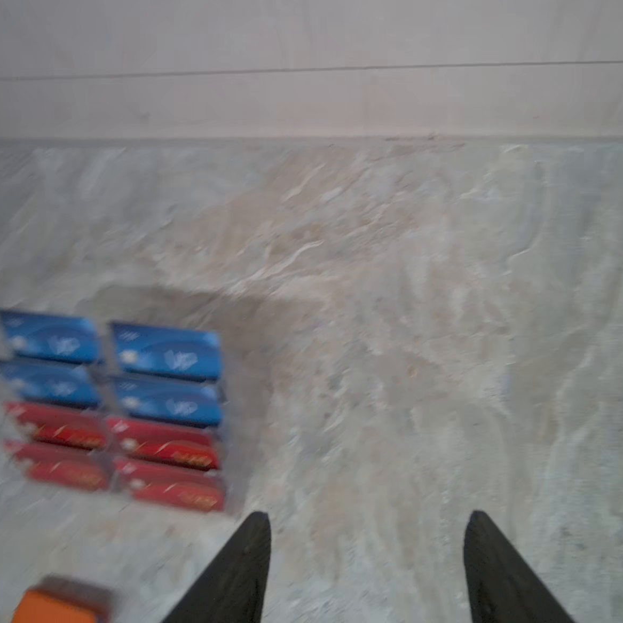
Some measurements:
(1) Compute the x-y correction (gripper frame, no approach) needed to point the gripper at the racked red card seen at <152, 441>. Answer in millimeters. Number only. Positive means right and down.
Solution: -157, 109
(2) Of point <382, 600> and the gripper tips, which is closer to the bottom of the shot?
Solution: point <382, 600>
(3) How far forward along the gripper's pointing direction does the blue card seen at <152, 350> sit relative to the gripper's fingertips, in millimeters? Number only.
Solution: 168
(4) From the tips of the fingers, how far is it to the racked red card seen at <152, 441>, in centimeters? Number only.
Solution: 24.3
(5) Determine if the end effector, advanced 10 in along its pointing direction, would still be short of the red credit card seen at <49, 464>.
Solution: no
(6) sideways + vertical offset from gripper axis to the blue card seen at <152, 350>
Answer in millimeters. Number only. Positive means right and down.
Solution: -150, 44
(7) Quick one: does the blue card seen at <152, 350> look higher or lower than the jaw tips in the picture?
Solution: higher
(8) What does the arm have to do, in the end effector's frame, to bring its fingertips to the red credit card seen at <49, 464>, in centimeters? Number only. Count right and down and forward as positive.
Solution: -25.6, 14.0, 16.0
